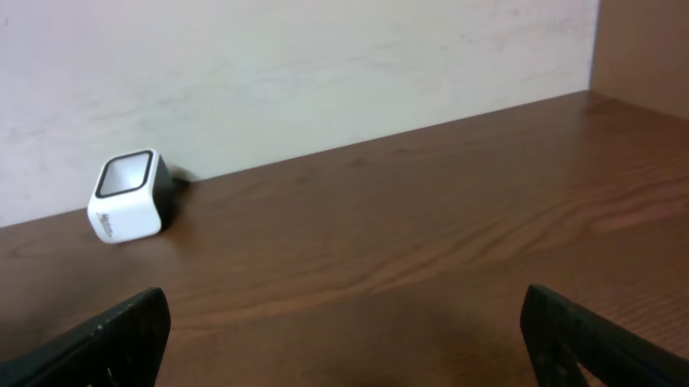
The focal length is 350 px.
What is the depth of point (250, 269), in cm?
37.3
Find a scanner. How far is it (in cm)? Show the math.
Pixel: (127, 196)
Endpoints: (88, 207), (174, 185)
Size in pixels = sqrt((174 - 88)^2 + (207 - 185)^2) = 89 px
Actual size: about 11.6 cm
Depth = focal length * actual size / size in pixels = 350 * 11.6 / 89 = 45.6 cm
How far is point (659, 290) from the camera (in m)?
0.257
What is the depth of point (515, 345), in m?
0.243
